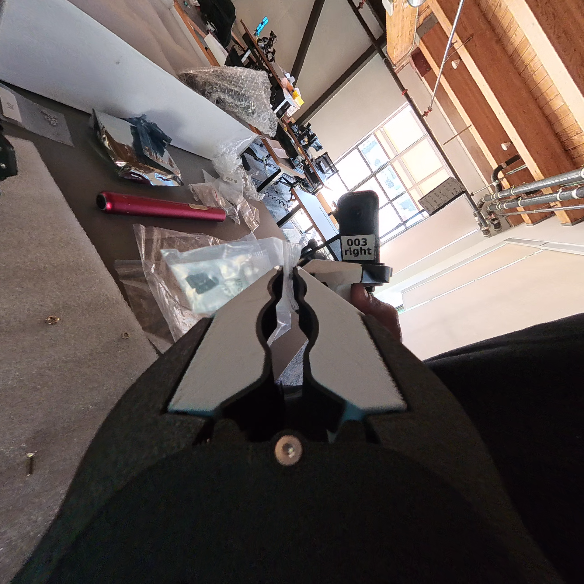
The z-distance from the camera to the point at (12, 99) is 20.4cm.
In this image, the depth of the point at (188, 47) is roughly 44.1cm.
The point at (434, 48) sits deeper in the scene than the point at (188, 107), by 373.4cm.
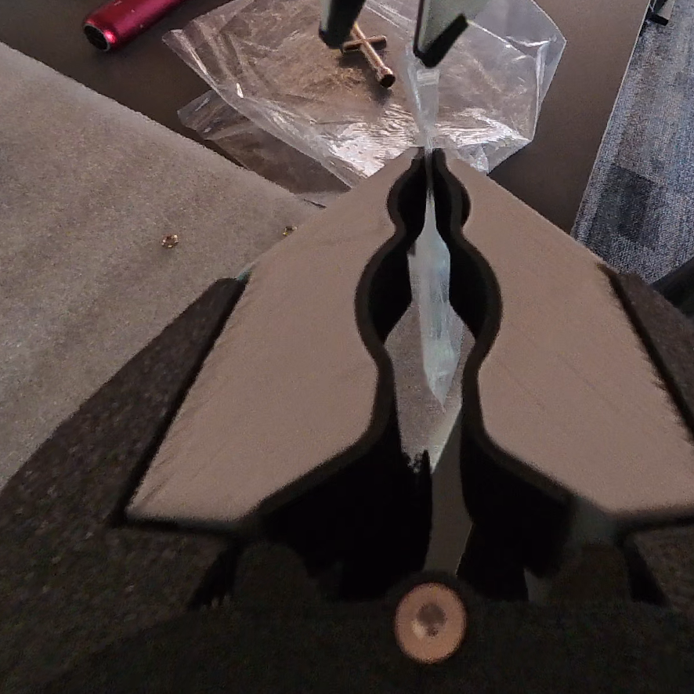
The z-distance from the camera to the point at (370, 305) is 9.3cm.
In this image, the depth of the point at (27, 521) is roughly 7.3cm.
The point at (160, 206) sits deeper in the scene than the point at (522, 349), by 18.2cm.
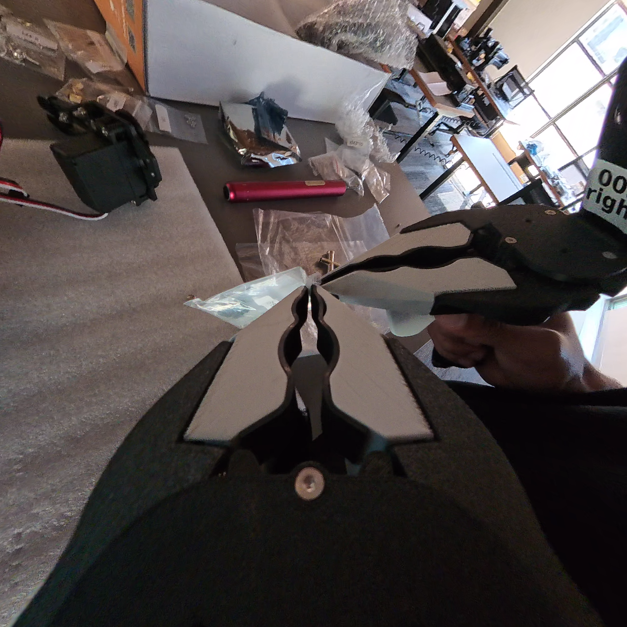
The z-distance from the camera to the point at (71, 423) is 15.0cm.
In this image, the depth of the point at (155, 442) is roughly 6.3cm.
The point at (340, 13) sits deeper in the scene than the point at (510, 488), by 26.8cm.
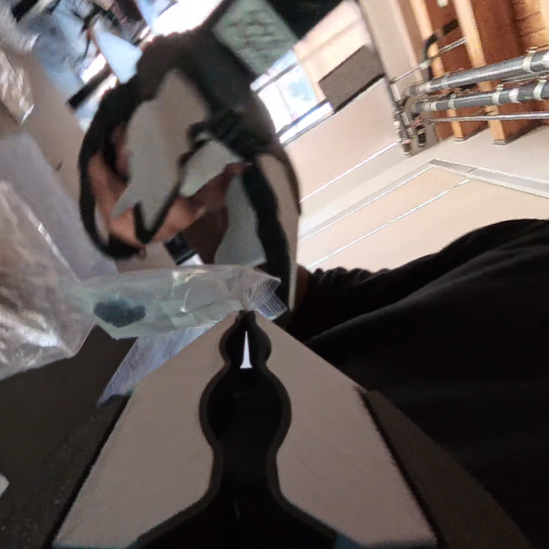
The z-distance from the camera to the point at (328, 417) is 8.5cm.
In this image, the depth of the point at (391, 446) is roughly 7.7cm.
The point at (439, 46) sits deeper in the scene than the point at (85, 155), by 485.0cm.
